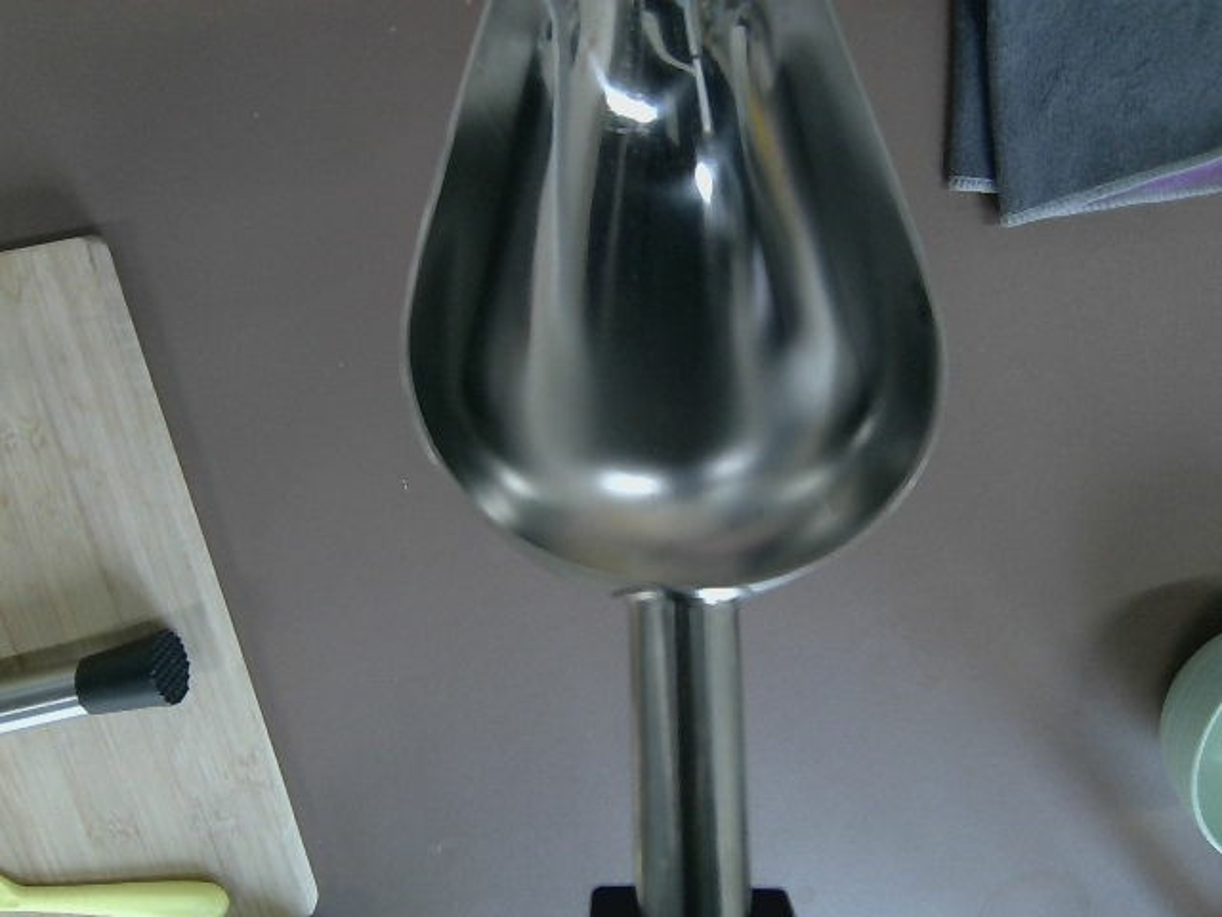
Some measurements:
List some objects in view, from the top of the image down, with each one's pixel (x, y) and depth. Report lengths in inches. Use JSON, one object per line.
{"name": "gray cloth", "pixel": [1062, 107], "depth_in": 15.0}
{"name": "wooden cutting board", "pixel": [100, 533], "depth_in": 14.7}
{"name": "black and silver muddler", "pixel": [153, 669], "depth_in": 14.3}

